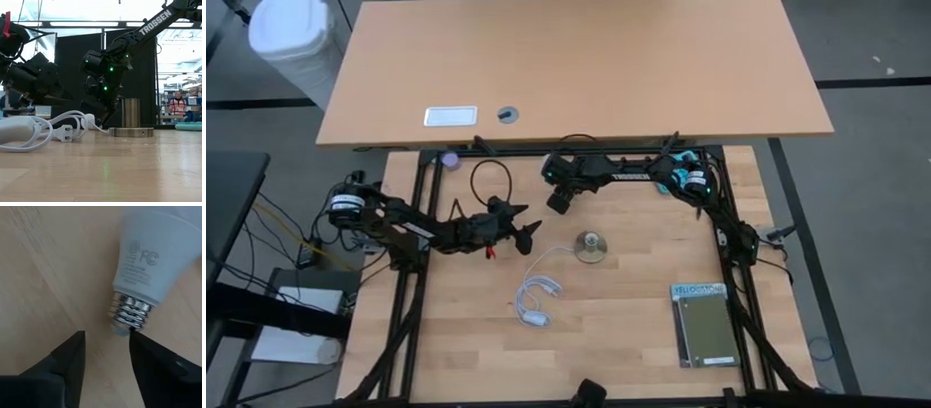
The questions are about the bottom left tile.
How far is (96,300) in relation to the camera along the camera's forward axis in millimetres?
127

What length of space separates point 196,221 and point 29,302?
10.3cm

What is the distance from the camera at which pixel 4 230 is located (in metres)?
0.115

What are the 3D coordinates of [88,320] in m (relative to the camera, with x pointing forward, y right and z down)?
(0.124, -0.009, 0.009)

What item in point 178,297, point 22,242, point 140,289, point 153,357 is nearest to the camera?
point 153,357

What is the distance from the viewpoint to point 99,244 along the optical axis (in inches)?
5.23

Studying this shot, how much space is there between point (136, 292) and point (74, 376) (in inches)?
2.06

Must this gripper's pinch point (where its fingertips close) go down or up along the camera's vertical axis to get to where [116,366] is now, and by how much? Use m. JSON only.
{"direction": "down", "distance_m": 0.021}

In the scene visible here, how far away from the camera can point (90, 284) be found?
12.7cm

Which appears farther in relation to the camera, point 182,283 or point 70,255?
point 182,283

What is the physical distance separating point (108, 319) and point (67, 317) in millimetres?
28

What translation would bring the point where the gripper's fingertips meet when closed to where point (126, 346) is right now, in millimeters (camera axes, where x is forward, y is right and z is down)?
(20, 13, 8)

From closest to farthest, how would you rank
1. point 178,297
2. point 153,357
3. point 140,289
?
1. point 153,357
2. point 140,289
3. point 178,297

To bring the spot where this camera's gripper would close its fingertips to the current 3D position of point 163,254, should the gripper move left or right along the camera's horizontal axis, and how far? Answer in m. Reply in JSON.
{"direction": "right", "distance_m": 0.028}

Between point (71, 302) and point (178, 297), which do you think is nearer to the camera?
point (71, 302)

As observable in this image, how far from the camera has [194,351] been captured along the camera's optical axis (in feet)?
0.472

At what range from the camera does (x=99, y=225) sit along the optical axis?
13.5 cm

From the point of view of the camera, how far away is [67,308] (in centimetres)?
12.1

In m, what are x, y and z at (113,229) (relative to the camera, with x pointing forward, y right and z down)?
(0.138, 0.009, -0.058)

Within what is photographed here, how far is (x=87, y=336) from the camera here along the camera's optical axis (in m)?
0.122

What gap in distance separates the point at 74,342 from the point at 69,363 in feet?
0.068

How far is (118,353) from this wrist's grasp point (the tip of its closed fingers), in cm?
2.3

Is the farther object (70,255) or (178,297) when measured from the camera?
(178,297)

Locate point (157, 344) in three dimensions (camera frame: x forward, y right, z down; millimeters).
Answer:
(88, 27, 18)

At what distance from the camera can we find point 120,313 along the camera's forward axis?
3.96 inches

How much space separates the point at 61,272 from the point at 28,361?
60mm

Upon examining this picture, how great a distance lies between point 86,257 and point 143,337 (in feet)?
0.224
